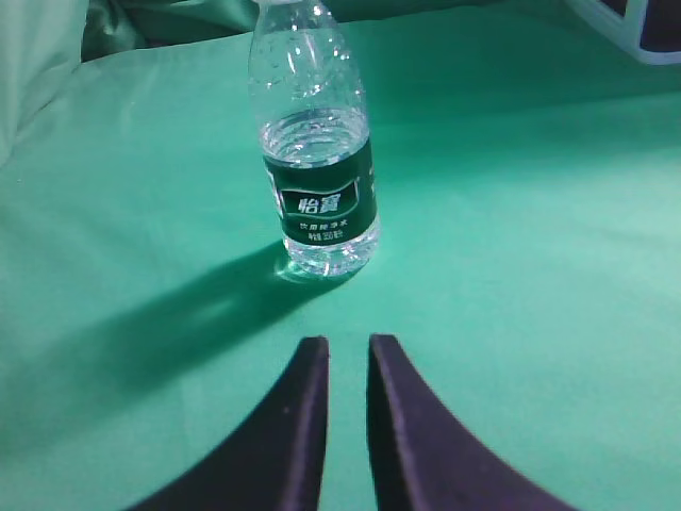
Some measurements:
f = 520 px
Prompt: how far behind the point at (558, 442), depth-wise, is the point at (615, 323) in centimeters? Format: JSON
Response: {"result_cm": 4.3}

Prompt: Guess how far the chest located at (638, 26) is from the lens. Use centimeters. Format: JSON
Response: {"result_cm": 49.9}

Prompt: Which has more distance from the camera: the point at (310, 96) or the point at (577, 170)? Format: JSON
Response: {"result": "point at (577, 170)"}

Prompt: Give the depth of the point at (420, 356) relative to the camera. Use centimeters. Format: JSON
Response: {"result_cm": 27.0}

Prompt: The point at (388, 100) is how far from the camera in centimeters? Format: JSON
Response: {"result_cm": 49.9}

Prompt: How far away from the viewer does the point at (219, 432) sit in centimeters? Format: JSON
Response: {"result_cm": 25.3}

